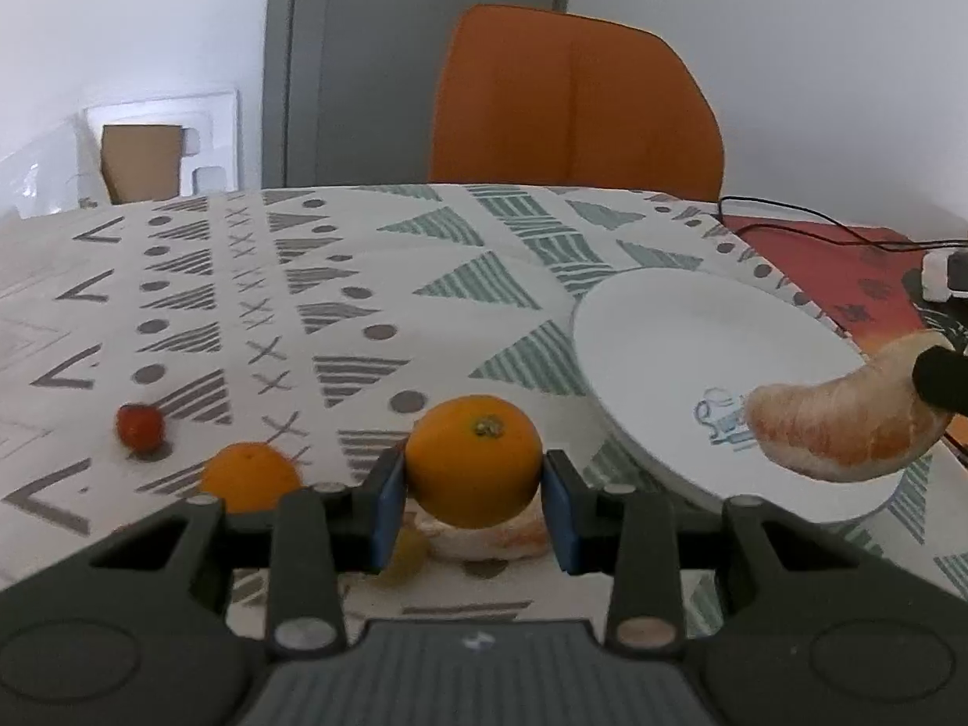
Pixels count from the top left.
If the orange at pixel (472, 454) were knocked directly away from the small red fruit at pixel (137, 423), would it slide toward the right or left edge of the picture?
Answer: Right.
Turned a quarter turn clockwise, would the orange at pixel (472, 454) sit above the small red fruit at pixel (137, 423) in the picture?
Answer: No.
